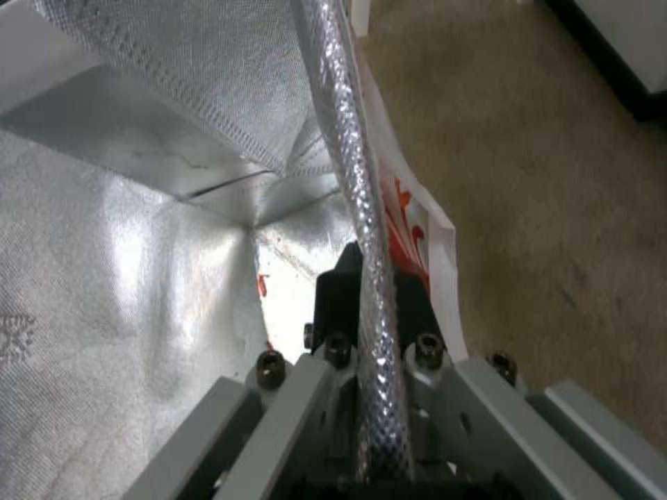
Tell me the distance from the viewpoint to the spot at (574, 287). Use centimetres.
63.7
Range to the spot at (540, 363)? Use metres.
0.578
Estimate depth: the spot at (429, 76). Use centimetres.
89.7
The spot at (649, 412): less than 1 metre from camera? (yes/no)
yes
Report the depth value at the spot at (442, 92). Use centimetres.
86.9
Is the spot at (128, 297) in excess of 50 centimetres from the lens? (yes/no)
no
